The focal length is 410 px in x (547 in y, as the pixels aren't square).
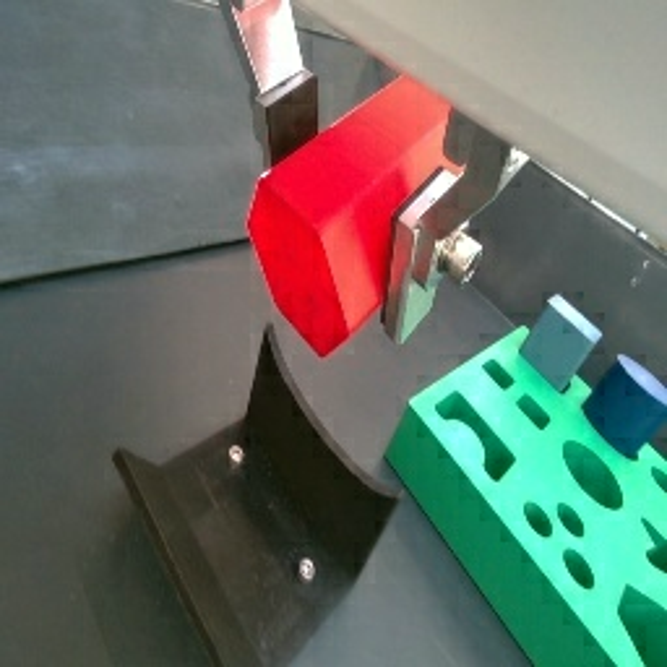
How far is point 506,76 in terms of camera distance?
68 mm

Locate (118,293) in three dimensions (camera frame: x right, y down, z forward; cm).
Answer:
(-18.0, -2.6, 35.1)

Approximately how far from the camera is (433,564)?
29.3 cm

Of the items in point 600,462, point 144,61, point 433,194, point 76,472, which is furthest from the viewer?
point 144,61

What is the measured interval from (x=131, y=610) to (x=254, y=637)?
2.59 inches

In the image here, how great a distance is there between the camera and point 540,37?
0.062m

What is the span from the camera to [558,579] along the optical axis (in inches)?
10.09

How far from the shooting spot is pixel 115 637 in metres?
0.205

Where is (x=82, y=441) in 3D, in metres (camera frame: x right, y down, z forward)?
(-0.158, 0.053, 0.261)

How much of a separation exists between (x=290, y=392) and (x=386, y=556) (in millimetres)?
112

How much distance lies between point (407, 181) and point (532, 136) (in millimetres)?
61

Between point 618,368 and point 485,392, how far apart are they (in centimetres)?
12.6

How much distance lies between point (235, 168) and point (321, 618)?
363mm

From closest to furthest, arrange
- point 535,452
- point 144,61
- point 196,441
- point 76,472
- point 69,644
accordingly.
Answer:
point 69,644 < point 76,472 < point 196,441 < point 535,452 < point 144,61

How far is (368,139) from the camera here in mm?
129

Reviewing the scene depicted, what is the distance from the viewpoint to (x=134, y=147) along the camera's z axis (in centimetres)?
38.5

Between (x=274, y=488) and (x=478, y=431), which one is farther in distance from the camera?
(x=478, y=431)

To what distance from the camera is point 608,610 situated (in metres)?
0.254

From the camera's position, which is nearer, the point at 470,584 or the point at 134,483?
the point at 134,483

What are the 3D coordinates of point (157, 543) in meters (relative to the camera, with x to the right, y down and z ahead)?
(-0.085, 0.079, 0.203)

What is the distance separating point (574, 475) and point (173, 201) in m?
0.429

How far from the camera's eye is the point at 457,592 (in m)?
0.285

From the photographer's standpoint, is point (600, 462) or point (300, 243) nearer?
point (300, 243)
